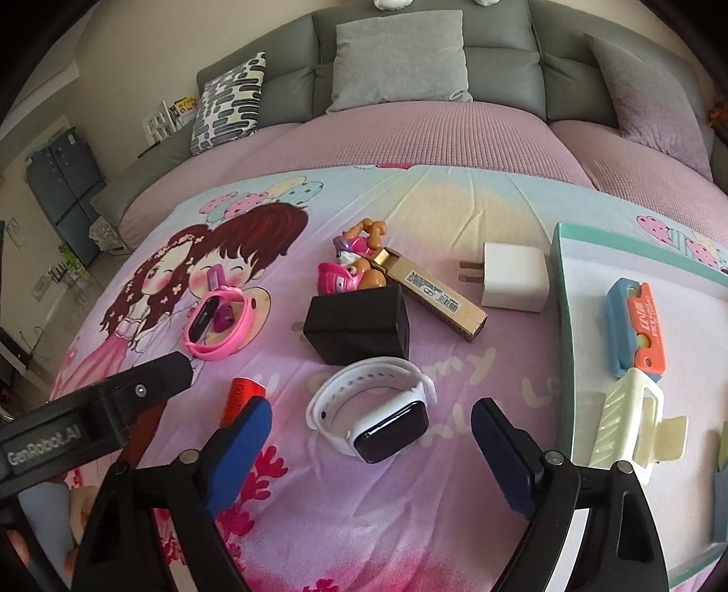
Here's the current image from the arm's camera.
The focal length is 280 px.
From where this photo was taken, how far away is the spot at (360,255)? [centimeters]
18.4 cm
Compared with the spot at (191,189), is the spot at (420,380) closer to the camera?
Yes
Work out how far the spot at (138,403) is from the camera's viewpoint. [centimeters]
7.8 cm
How far is the spot at (191,189) away from the spot at (360,255)? [centimeters]
70.1 cm
